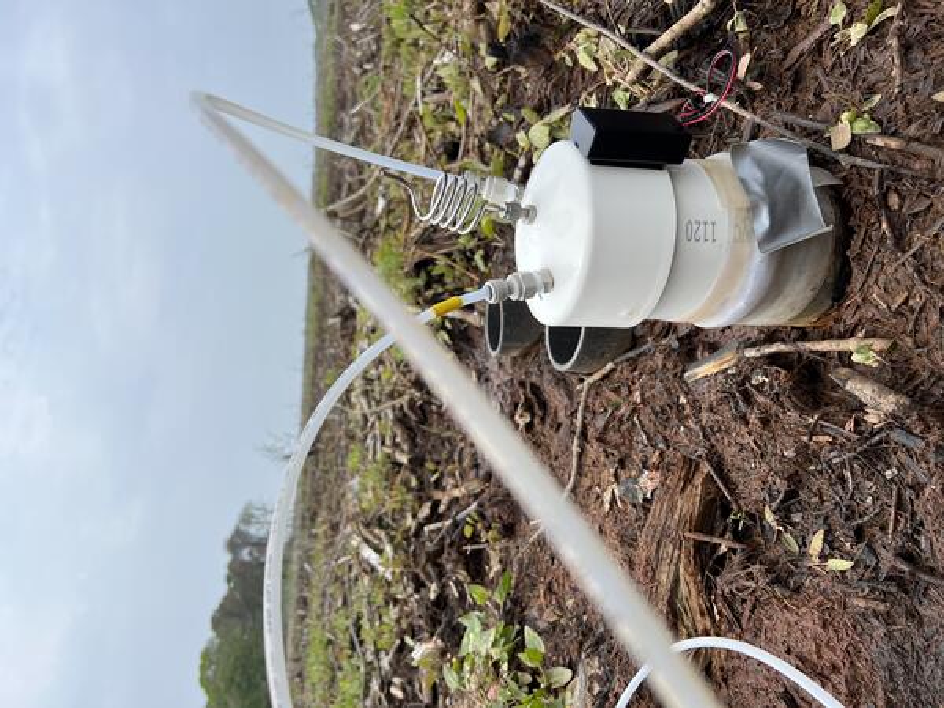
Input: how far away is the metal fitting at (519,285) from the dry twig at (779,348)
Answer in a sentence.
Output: It's about 8.0 inches.
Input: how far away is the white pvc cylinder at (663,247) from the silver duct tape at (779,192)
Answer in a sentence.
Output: It's about 3.4 inches.
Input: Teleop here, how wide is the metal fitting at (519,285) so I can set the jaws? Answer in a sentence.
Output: I'd say 0.7 inches.
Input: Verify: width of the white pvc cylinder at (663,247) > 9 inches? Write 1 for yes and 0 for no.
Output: 0
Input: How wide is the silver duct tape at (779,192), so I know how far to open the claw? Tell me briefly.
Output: Just about 2.1 inches.
